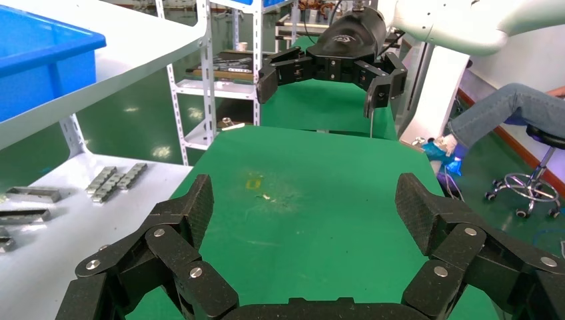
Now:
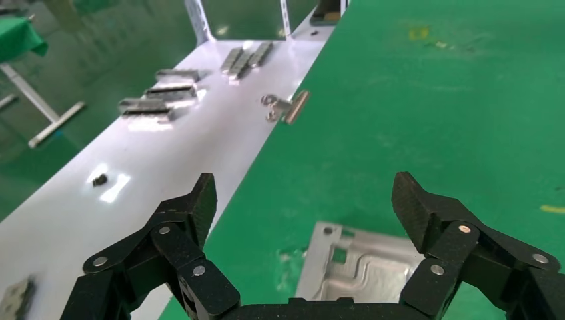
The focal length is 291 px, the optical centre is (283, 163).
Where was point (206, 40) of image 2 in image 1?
[81, 152]
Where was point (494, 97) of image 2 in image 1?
[289, 252]
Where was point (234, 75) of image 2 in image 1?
[98, 198]
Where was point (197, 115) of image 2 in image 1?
[45, 245]
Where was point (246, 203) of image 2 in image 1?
out of view
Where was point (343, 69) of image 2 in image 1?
hidden
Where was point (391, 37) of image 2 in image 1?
[232, 186]
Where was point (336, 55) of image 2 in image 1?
hidden
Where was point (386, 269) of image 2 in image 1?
out of view
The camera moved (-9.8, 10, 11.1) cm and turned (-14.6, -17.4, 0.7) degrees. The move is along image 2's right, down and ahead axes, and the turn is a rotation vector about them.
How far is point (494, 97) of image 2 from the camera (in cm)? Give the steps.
Match in image 1: (289, 252)
Lens distortion: small
Corrected for the turn = (289, 252) rotated by (14.6, 17.4, -0.7) degrees = (380, 177)
Parallax in x = 380 - 494 = -114 px
Pixels from centre = 380 - 283 = 97 px
Depth = (focal length × move right - pixels from centre × move ahead) / parallax = (291 × (-9.8) - 97 × 11.1) / (-114) = (-2851.8 - 1076.7) / (-114) = -3928.5 / (-114) = 34.5 cm
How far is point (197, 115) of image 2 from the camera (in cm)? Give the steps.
Match in image 1: (45, 245)
Lens distortion: small
Corrected for the turn = (45, 245) rotated by (14.6, 17.4, -0.7) degrees = (172, 163)
Parallax in y = 163 - 115 = 48 px
Pixels from centre = 163 - 163 = 0 px
Depth = (focal length × move down - pixels from centre × move ahead) / parallax = (291 × 10 - 0 × 11.1) / 48 = (2910 - 0) / 48 = 2910 / 48 = 60.6 cm
